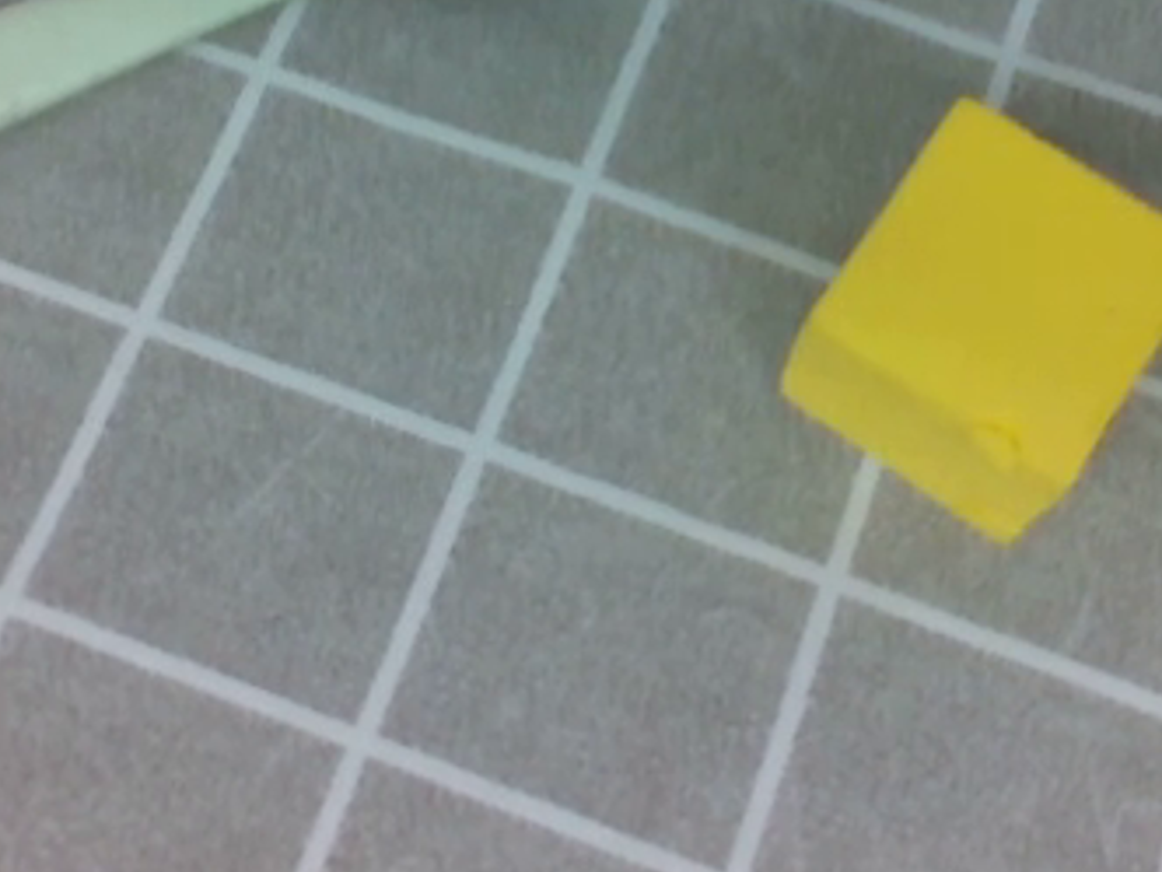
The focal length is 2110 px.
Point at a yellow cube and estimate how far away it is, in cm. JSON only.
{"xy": [981, 337], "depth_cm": 24.6}
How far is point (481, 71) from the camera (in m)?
0.296
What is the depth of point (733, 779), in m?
0.261
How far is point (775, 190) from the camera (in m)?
0.290
